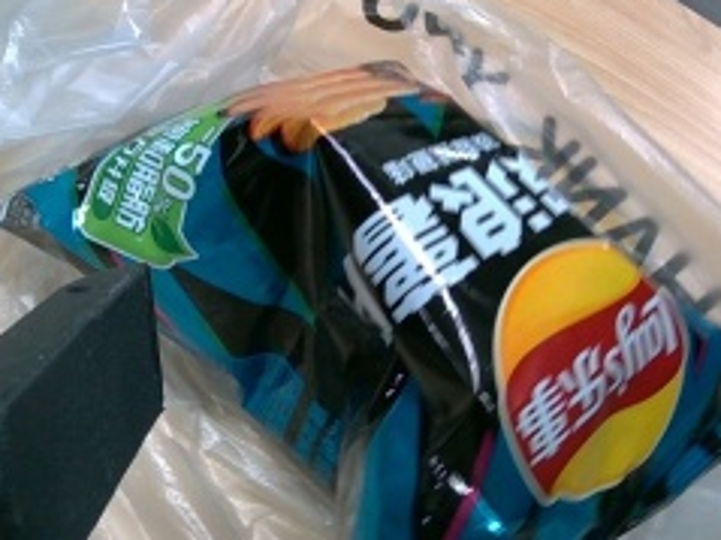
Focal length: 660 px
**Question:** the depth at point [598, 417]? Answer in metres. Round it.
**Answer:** Roughly 0.14 m.

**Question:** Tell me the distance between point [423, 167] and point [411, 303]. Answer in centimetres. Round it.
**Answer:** Roughly 3 cm.

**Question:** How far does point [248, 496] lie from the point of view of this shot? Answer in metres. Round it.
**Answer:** Roughly 0.21 m.

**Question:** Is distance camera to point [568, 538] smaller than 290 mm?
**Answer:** Yes.

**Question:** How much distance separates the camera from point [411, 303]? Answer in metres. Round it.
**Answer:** Roughly 0.14 m.

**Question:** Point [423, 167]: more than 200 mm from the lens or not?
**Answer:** No.

